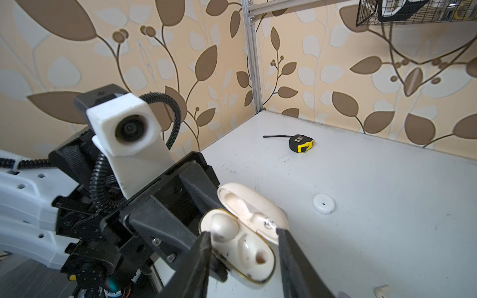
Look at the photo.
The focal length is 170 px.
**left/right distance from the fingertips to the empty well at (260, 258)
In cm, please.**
Something like 1.0 centimeters right.

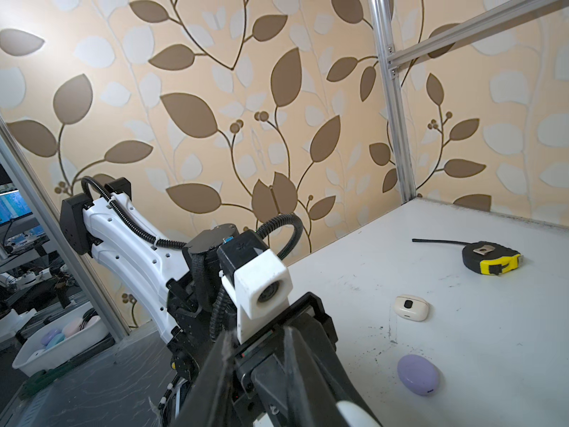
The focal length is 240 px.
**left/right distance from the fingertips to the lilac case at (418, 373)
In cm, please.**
Something like 23.1 centimeters right.

